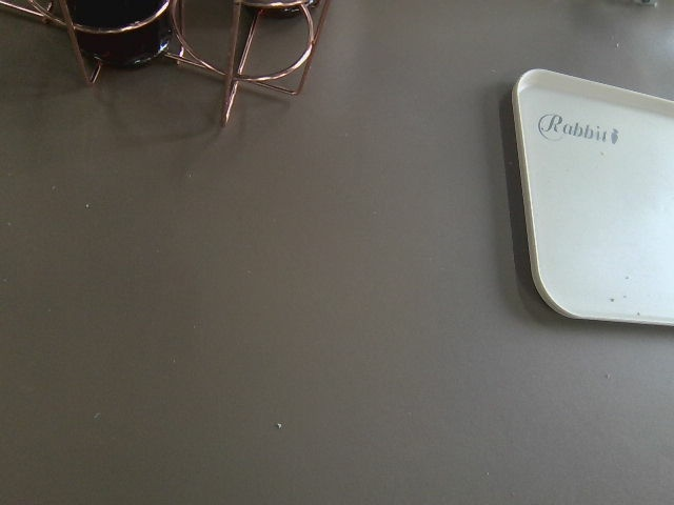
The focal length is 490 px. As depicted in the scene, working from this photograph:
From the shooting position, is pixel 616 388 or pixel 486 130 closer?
pixel 616 388

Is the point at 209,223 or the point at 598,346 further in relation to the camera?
the point at 598,346

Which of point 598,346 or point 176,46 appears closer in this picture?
point 176,46

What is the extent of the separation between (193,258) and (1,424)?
0.13 m

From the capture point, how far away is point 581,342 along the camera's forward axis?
1.213 ft

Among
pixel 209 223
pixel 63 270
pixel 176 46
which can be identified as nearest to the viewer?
pixel 63 270

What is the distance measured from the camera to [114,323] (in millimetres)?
283

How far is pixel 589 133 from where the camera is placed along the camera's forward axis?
0.44 metres

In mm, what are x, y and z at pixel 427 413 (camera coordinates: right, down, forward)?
(58, 103, 319)

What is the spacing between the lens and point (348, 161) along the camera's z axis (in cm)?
36.0

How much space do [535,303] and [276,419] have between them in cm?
21.0

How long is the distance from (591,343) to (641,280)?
80 millimetres

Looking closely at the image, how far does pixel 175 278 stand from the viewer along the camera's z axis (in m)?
0.30

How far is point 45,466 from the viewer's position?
0.25 meters

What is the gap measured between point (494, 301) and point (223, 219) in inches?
7.93

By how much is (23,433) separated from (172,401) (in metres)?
0.07

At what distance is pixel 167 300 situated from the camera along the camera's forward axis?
29.5 centimetres

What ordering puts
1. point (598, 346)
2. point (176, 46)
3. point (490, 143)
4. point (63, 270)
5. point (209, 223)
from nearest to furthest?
1. point (63, 270)
2. point (209, 223)
3. point (176, 46)
4. point (598, 346)
5. point (490, 143)

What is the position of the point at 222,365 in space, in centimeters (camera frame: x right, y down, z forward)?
(-6.9, 6.6, 29.3)

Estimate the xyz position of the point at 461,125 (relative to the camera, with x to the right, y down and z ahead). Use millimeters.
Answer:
(101, -106, 400)

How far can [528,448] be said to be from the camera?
1.088ft

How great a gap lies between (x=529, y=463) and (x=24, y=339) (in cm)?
32.1

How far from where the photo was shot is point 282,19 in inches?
14.98
